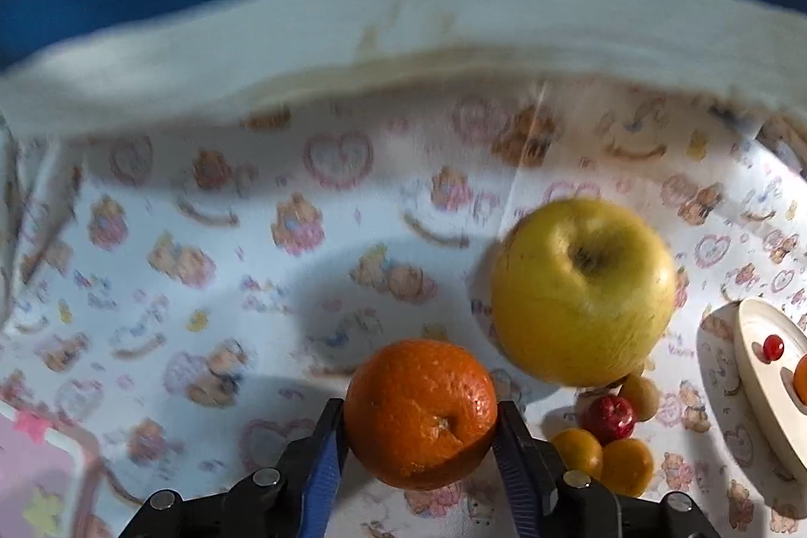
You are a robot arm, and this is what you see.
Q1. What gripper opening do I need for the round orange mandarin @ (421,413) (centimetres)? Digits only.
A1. 4.5

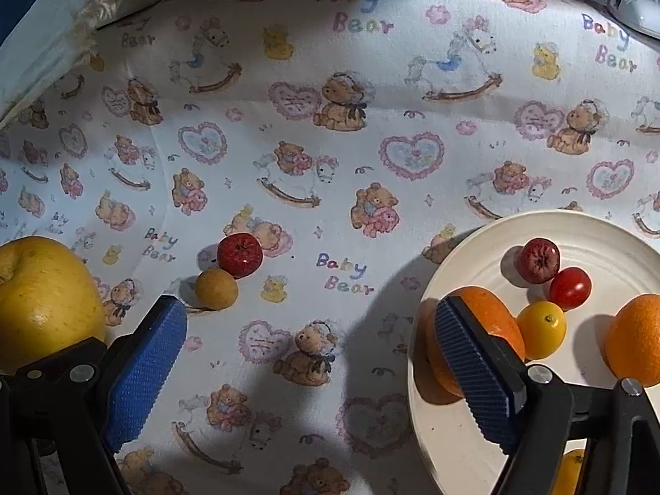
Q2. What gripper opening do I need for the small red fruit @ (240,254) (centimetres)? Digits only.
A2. 2.8

